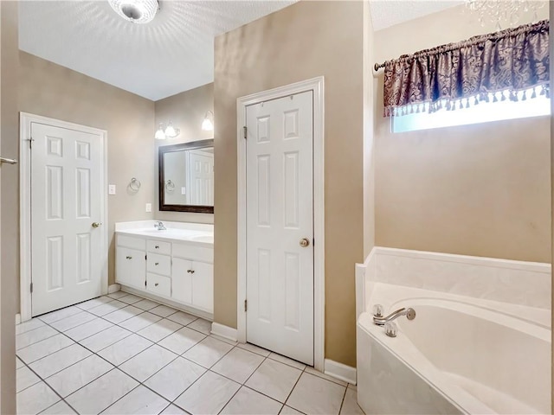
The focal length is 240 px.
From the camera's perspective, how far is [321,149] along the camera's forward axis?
1628mm

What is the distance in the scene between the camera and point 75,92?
267 cm

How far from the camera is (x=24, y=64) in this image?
7.57 ft

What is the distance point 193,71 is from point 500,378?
3552mm

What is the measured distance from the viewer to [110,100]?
2.96 metres

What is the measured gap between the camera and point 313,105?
1657 millimetres

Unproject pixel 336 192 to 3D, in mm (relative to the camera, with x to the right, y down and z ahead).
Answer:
(395, -101, 1603)

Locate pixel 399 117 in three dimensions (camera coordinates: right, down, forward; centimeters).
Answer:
(99, -73, 195)

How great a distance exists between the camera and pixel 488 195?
5.45ft

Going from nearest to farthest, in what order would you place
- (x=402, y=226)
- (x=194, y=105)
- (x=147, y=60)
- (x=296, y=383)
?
(x=296, y=383) < (x=402, y=226) < (x=147, y=60) < (x=194, y=105)

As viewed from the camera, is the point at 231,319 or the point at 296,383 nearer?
the point at 296,383

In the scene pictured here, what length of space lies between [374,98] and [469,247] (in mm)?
1344

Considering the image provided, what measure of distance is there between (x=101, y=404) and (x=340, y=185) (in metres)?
1.93

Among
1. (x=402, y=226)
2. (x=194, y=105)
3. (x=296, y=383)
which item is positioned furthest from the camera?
(x=194, y=105)

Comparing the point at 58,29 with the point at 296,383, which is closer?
the point at 296,383

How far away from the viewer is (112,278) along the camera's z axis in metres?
3.03

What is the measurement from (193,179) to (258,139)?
4.90 ft

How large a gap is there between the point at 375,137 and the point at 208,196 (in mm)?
1940

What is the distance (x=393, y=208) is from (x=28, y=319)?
3.53 meters

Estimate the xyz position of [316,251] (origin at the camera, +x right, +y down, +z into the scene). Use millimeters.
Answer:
(272, 302, 1660)

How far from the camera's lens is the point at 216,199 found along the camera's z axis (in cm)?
209

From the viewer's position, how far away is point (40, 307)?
7.91ft

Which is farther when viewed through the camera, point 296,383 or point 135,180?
point 135,180
